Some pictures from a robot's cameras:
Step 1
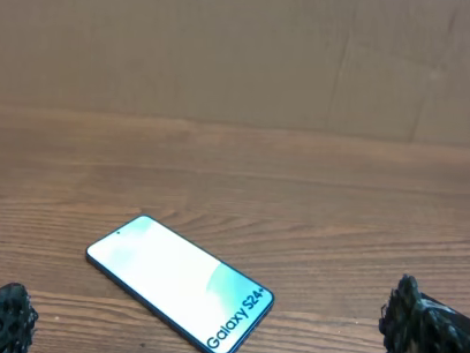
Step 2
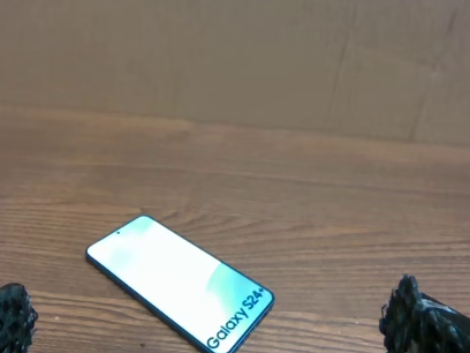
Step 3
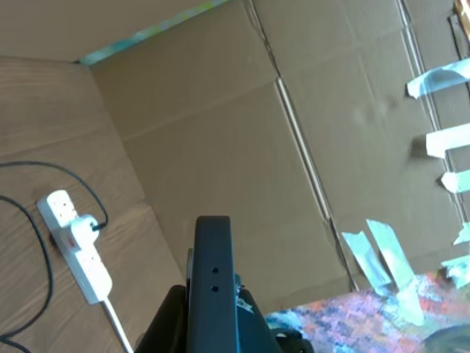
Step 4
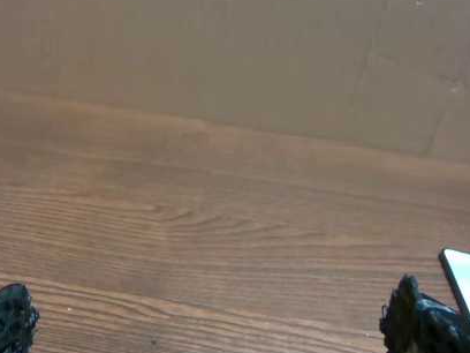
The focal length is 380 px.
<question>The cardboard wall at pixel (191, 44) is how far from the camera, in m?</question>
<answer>0.570 m</answer>
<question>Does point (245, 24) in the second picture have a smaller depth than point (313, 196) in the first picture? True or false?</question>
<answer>false</answer>
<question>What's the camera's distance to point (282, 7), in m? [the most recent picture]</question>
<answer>0.538 m</answer>
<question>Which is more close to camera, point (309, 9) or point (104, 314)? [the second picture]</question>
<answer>point (104, 314)</answer>
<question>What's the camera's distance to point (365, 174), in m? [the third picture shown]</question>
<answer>0.938 m</answer>
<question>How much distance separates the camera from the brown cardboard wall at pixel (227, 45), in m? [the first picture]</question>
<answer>0.567 m</answer>
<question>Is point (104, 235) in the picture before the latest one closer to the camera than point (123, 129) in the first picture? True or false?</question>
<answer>false</answer>
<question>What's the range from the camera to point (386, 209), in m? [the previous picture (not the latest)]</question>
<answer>0.958 m</answer>
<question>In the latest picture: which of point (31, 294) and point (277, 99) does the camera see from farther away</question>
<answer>point (277, 99)</answer>
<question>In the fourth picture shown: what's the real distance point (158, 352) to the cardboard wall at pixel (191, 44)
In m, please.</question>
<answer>0.451 m</answer>
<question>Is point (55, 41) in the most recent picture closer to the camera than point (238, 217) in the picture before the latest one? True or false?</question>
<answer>true</answer>
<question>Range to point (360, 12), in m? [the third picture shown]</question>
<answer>0.848 m</answer>
